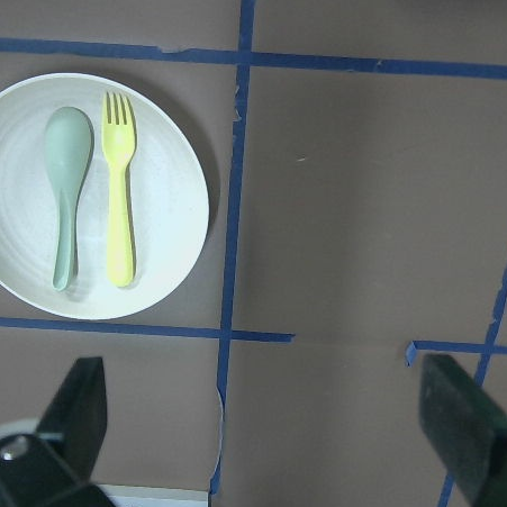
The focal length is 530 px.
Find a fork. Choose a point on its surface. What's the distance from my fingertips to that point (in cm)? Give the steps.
Where the fingertips would meet: at (261, 367), depth ≈ 15.9 cm
Fork: at (118, 120), depth ≈ 39.8 cm
Ahead = object depth - fingertip depth = 39.8 - 15.9 = 23.9 cm
Right of the fingertips ≈ -9.1 cm
Down from the fingertips ≈ -12.9 cm
Total distance = √(ahead² + right² + down²) = √(23.9² + (-9.1)² + (-12.9)²) = 28.6 cm
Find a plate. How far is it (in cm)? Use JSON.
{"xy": [6, 210], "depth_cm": 43.0}
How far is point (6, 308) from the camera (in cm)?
47.2
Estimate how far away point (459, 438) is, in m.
0.119
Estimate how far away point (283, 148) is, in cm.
41.3
